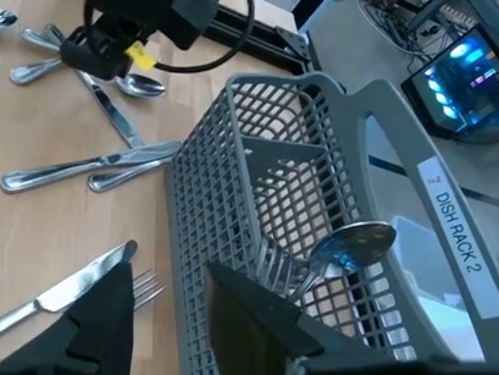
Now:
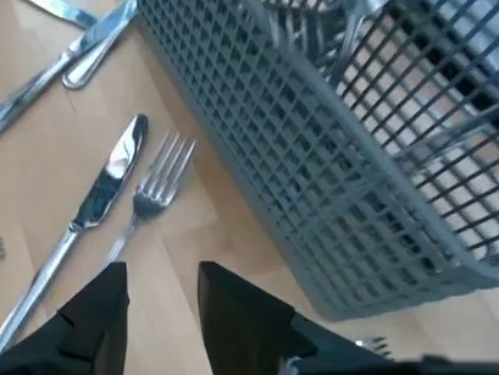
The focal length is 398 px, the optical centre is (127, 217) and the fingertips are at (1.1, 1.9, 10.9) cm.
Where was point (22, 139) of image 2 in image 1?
[33, 206]
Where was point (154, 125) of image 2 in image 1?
[140, 252]
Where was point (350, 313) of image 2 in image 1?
out of view
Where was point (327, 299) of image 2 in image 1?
out of view
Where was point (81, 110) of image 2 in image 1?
[90, 209]
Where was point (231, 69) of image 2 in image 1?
[215, 236]
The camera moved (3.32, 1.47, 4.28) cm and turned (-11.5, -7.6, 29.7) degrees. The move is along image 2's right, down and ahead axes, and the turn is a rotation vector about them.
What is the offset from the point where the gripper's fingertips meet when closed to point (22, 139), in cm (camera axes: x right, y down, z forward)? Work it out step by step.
Same point in image 1: (33, 206)
Lens distortion: small
Without the rotation = (33, 206) rotated by (11.5, 7.6, -29.7) degrees = (71, 164)
Shift in x = 71 - 22 = 49 px
Pixels from centre = 71 - 127 = -56 px
Depth = (focal length × move right - pixels from centre × move ahead) / shift = (398 × 3.32 - (-56) × 4.28) / 49 = (1321.36 - (-239.68)) / 49 = 1561.04 / 49 = 31.9 cm
Right of the camera = (x - centre x) × depth / focal length = (22 - 127) × 31.9 / 398 = -8.4 cm
Down from the camera = (y - centre y) × depth / focal length = (139 - 217) × 31.9 / 398 = -6.3 cm
Offset = (right, down, depth) - fingertips = (-8.4, -6.3, 31.9) - (1.1, 1.9, 10.9) = (-9.5, -8.2, 21.0) cm
Is that point where the fingertips would close? no
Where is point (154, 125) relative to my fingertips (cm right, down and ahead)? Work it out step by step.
Same point in image 1: (140, 252)
Lens distortion: small
Without the rotation = (140, 252) rotated by (11.5, 7.6, -29.7) degrees = (187, 150)
Shift in x = 187 - 154 = 33 px
Pixels from centre = 187 - 127 = 60 px
Depth = (focal length × move right - pixels from centre × move ahead) / shift = (398 × 3.32 - 60 × 4.28) / 33 = (1321.36 - 256.8) / 33 = 1064.56 / 33 = 32.3 cm
Right of the camera = (x - centre x) × depth / focal length = (154 - 127) × 32.3 / 398 = 2.2 cm
Down from the camera = (y - centre y) × depth / focal length = (125 - 217) × 32.3 / 398 = -7.5 cm
Offset = (right, down, depth) - fingertips = (2.2, -7.5, 32.3) - (1.1, 1.9, 10.9) = (1.1, -9.4, 21.4) cm
Is that point where the fingertips would close? no
